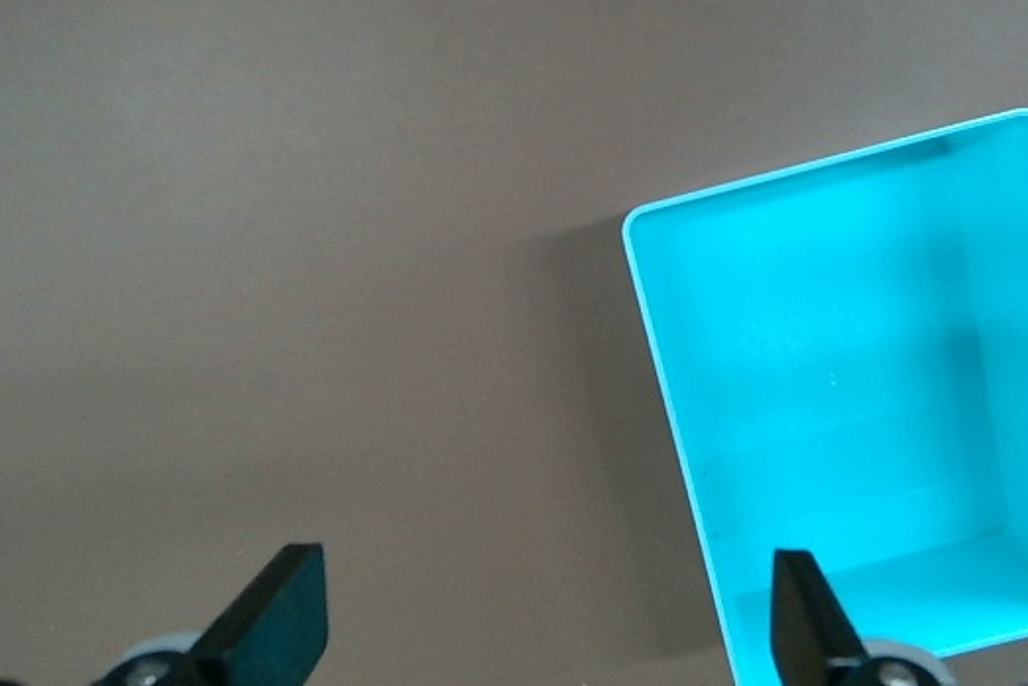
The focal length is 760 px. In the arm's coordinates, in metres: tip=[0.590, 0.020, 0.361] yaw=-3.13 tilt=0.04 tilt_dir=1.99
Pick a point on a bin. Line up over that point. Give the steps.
Bin: at (867, 403)
Spot straight below the gripper: (577, 298)
Gap right in the picture ~ 0.205 m
Gap up in the picture ~ -0.079 m
Picture right, in the arm's axes = (cos(yaw), sin(yaw)) = (cos(-3.13), sin(-3.13)) = (-1.000, -0.012)
Picture up, in the arm's axes = (-sin(yaw), cos(yaw)) = (0.012, -1.000)
Move = gap right * picture right + gap up * picture up = 0.205 * (-1.000, -0.012) + (-0.079) * (0.012, -1.000) = (-0.206, 0.077) m
Target = tip + move = (0.590, 0.020) + (-0.206, 0.077) = (0.384, 0.097) m
Length of the move = sqrt((-0.206)**2 + 0.077**2) = 0.220 m
Lined up before moving (within 0.02 m)? 0.220 >= 0.02, so no
